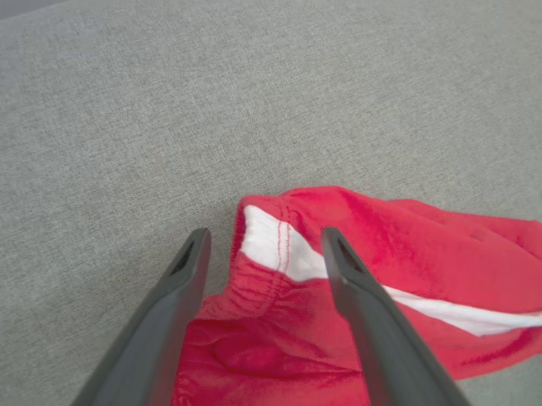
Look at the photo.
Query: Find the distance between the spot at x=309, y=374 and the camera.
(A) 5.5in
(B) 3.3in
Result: A
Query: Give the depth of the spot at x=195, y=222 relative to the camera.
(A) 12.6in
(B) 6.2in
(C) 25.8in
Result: B
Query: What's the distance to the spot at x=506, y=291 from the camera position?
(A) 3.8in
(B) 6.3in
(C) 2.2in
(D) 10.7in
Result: B
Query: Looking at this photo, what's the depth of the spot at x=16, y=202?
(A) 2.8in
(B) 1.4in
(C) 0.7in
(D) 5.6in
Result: D
